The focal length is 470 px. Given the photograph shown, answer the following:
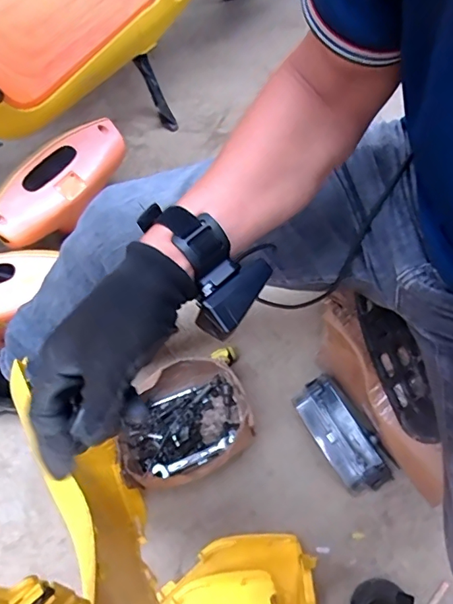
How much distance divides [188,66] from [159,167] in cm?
33.2

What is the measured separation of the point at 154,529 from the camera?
2.414 ft

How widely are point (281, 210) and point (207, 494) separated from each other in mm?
548

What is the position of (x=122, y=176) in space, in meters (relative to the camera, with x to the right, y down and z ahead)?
(-0.231, -0.279, 1.029)

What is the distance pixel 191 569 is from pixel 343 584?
222 millimetres

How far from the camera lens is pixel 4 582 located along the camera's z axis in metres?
0.690

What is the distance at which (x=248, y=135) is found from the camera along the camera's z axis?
366 mm

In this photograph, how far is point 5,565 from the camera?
0.694 meters

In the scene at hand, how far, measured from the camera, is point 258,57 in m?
1.236

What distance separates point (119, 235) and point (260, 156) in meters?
0.207

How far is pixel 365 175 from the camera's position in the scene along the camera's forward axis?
0.472 metres

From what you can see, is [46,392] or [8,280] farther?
[8,280]

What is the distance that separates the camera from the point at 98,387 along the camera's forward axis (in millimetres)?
309

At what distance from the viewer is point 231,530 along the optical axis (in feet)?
2.401

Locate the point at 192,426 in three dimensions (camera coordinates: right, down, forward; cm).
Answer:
(-5.6, 21.0, 79.4)

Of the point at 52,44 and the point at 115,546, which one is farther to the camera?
the point at 52,44

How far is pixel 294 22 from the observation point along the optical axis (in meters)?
1.280

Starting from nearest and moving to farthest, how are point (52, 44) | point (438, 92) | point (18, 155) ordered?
point (438, 92)
point (52, 44)
point (18, 155)

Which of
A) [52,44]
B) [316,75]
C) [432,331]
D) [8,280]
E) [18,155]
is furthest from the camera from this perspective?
[18,155]

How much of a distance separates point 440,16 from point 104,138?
0.782 metres

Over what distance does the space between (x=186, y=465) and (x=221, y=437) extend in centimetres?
6.9

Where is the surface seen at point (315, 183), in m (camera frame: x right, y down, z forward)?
(0.074, -0.099, 0.382)

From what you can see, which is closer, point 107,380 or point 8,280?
point 107,380
